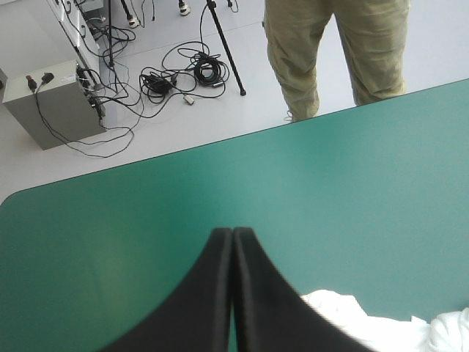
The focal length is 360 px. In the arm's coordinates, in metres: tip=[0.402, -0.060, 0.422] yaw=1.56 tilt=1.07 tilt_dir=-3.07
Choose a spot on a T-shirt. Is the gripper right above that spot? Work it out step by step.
T-shirt: at (344, 312)
Where the gripper would land: below the image
Gap right in the image ≈ 0.077 m
Gap up in the image ≈ 0.079 m
Image right, in the arm's axes = (cos(yaw), sin(yaw)) = (cos(1.56), sin(1.56)) = (0.011, 1.000)
Image up, in the arm's axes = (-sin(yaw), cos(yaw)) = (-1.000, 0.011)
Move = gap right * image right + gap up * image up = 0.077 * (0.011, 1.000) + 0.079 * (-1.000, 0.011) = (-0.078, 0.078) m
Target = tip + move = (0.402, -0.060) + (-0.078, 0.078) = (0.324, 0.018) m
Length of the move = sqrt((-0.078)^2 + 0.078^2) = 0.110 m
Lined up (within 0.02 m)? 0.110 >= 0.02, so no
